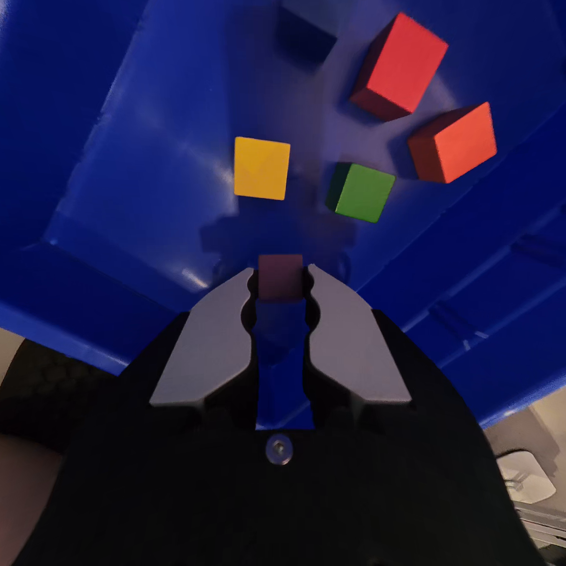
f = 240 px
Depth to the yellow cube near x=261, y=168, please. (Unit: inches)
4 in
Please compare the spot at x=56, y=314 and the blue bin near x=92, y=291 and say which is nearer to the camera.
the spot at x=56, y=314
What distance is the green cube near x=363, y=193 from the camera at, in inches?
5 in
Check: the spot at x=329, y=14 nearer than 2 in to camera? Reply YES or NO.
NO
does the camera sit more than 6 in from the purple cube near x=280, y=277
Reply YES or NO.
NO
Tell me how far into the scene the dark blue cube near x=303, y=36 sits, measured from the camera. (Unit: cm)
10 cm
